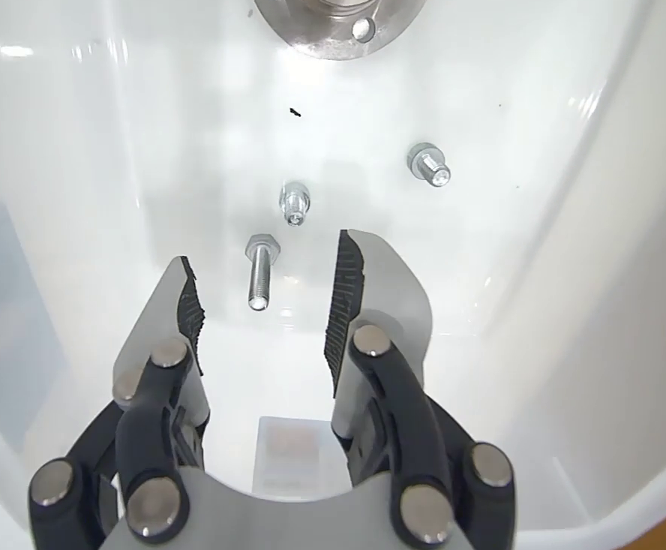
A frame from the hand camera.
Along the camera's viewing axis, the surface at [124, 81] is 5 in out.
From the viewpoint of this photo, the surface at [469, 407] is 9 in away.
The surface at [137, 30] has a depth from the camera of 4 in.
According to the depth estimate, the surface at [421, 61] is 5 in from the camera.
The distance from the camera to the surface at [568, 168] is 6 in.
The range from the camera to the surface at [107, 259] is 6 in.
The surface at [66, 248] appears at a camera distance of 6 in.
